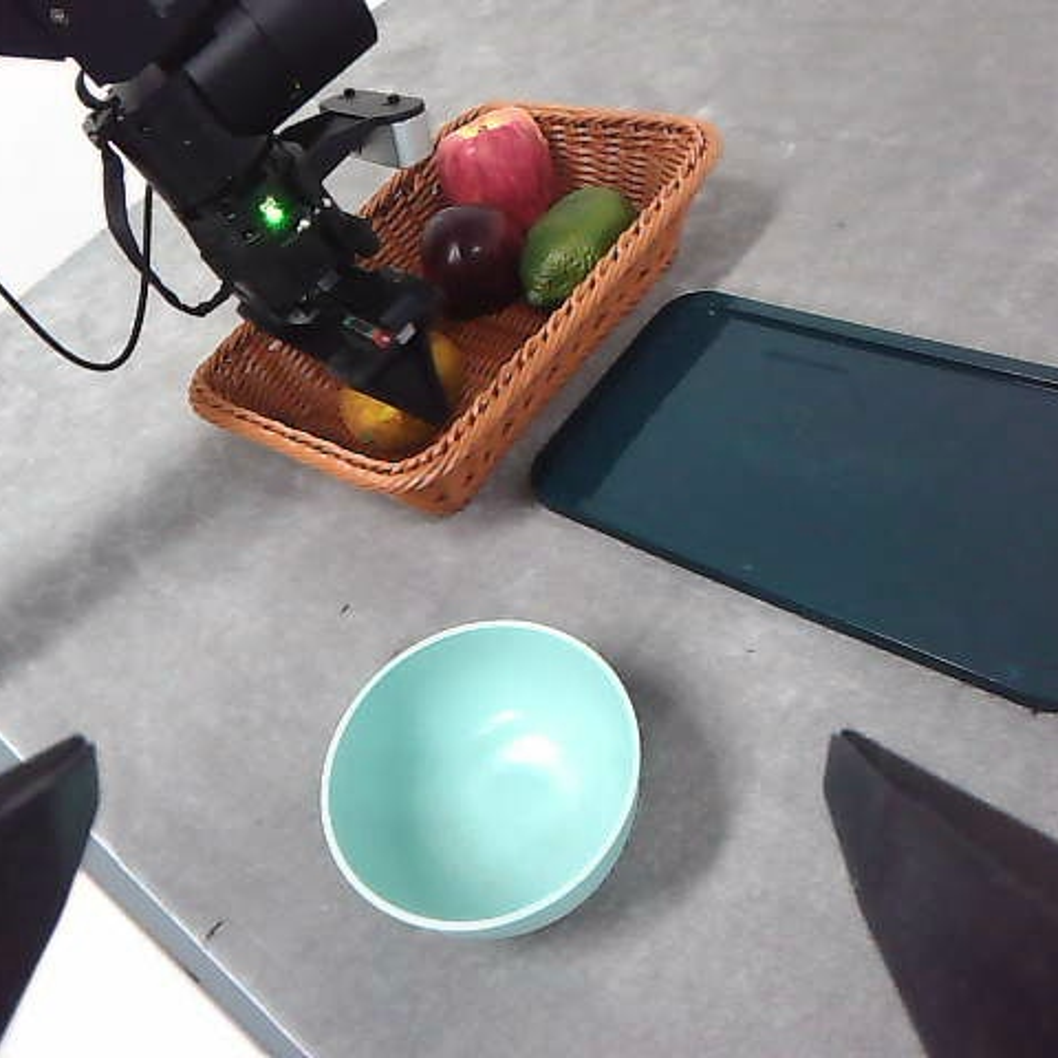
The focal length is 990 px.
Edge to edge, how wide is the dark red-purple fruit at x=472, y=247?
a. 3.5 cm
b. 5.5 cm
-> b. 5.5 cm
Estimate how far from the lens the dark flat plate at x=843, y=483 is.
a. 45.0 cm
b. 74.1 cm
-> a. 45.0 cm
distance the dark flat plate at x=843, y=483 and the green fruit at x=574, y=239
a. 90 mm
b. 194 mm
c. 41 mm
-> b. 194 mm
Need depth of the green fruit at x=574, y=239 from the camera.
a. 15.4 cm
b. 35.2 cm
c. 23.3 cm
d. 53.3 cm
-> d. 53.3 cm
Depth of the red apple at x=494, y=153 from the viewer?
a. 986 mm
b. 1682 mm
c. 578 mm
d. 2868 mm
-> c. 578 mm
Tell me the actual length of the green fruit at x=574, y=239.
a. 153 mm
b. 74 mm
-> b. 74 mm
